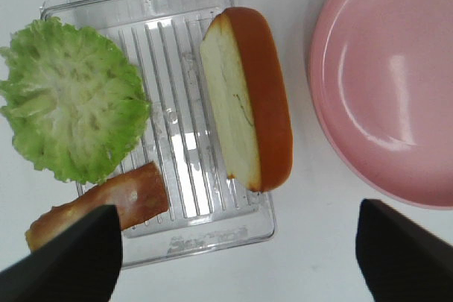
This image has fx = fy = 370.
the tray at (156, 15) distance (gripper tips):
23.2 centimeters
the bacon strip horizontal side vs hand:
left
sideways and up-down gripper shift to the plate at (393, 60):
right: 13.1 centimeters, up: 1.9 centimeters
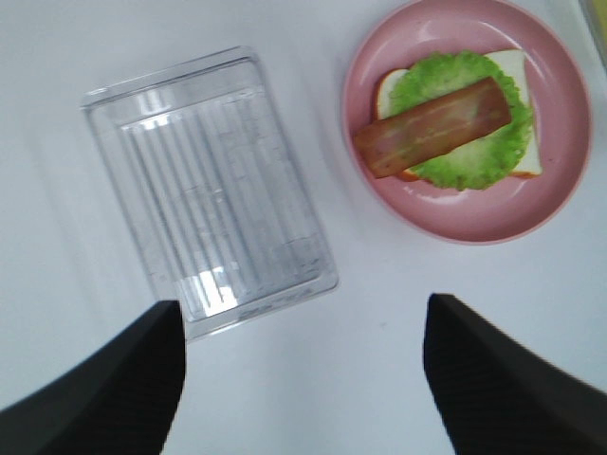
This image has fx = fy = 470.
the bacon strip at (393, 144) distance (gripper tips):
27.4 centimeters
the plate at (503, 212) horizontal side vs hand:
right
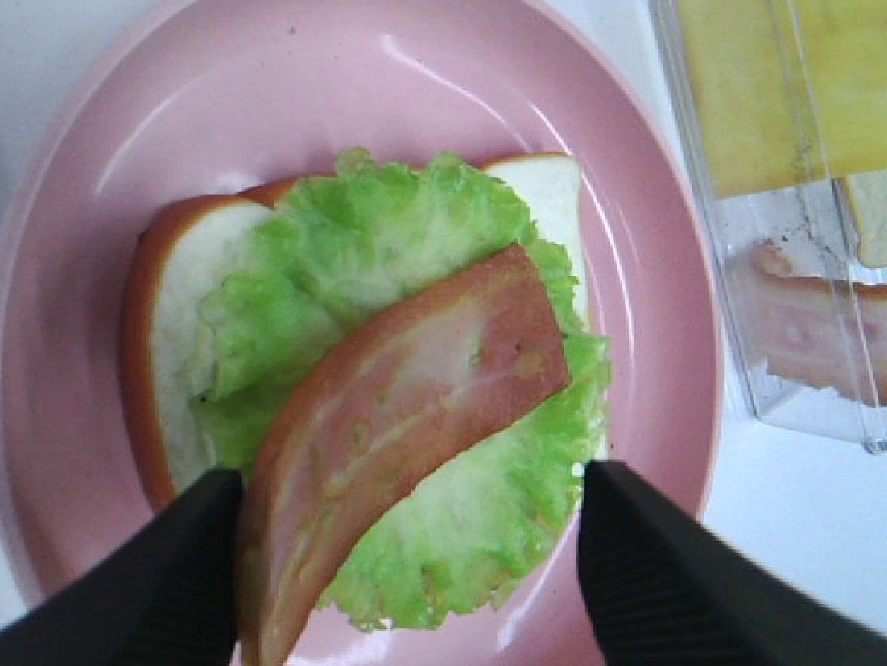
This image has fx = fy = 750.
the plate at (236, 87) distance (gripper tips):
11.3 centimeters
the bacon strip at (810, 346) horizontal side vs hand:
right
